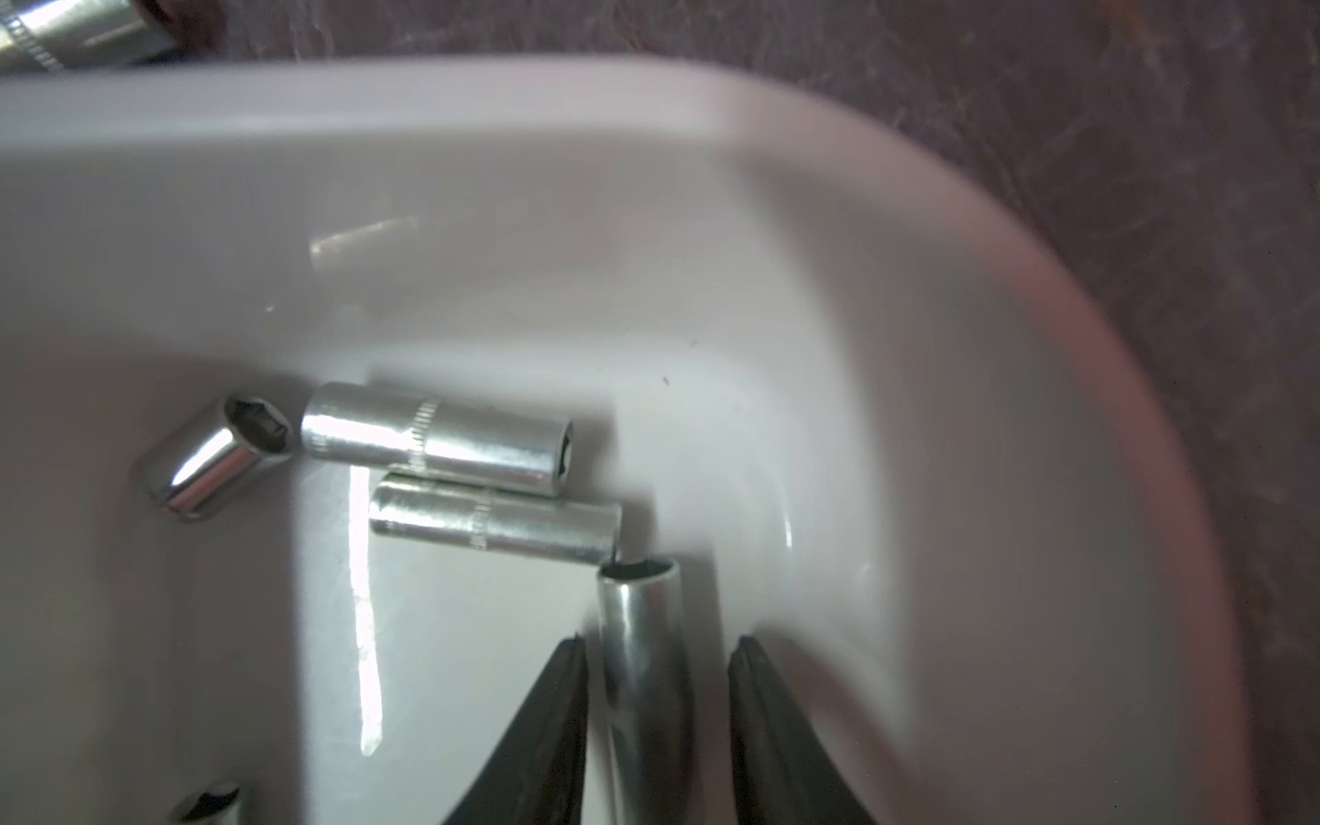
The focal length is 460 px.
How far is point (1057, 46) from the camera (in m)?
0.109
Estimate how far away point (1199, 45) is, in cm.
10.9
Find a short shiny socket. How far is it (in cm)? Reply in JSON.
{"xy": [236, 439], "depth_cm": 8.7}
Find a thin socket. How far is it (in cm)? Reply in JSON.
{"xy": [423, 436], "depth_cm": 9.1}
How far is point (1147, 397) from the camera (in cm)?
10.6
